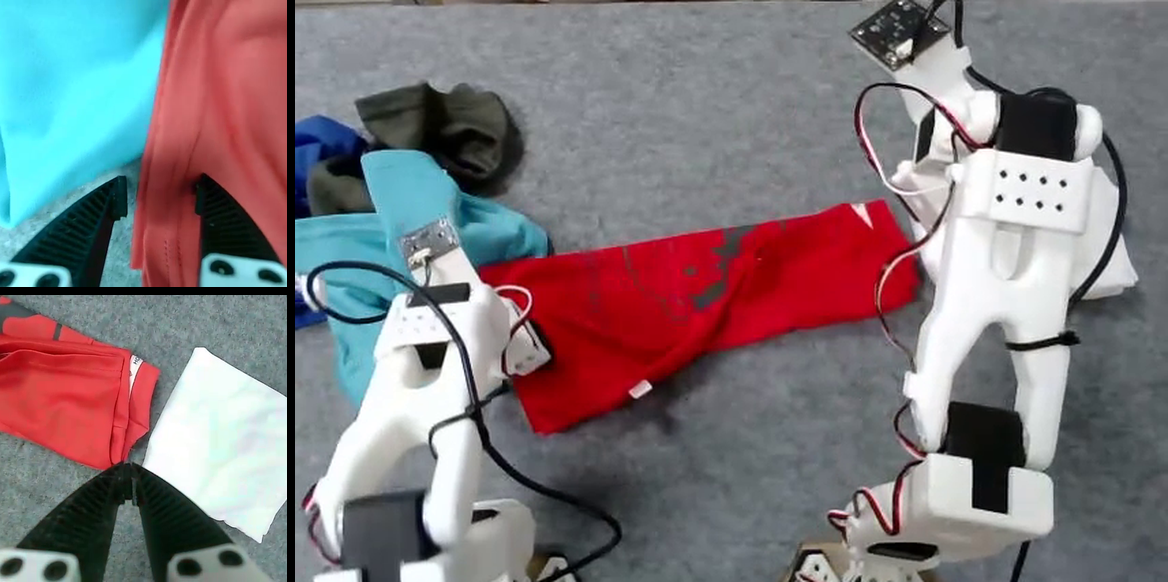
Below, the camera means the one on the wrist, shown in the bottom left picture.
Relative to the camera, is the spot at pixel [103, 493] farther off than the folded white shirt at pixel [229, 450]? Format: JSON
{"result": false}
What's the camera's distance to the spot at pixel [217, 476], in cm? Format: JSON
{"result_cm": 26.6}
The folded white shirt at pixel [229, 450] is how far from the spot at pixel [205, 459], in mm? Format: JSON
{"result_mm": 26}
